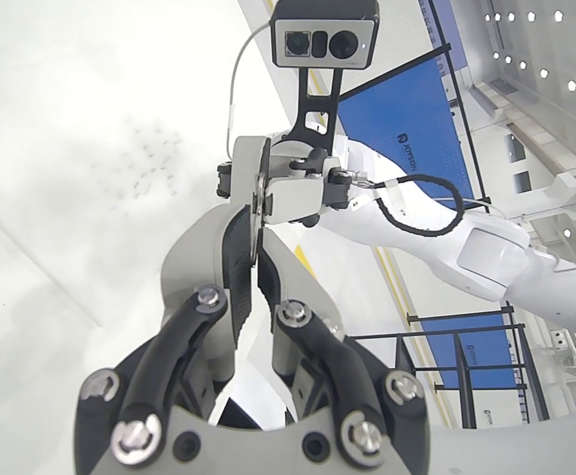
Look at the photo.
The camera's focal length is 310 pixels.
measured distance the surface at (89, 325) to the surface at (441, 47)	324.8 cm
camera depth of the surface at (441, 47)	262.4 cm
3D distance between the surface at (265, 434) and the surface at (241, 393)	89.7 cm
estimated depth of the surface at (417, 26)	258.7 cm
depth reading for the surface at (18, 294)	18.8 cm
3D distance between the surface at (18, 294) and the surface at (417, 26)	324.7 cm
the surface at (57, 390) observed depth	19.8 cm
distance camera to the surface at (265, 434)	6.1 cm
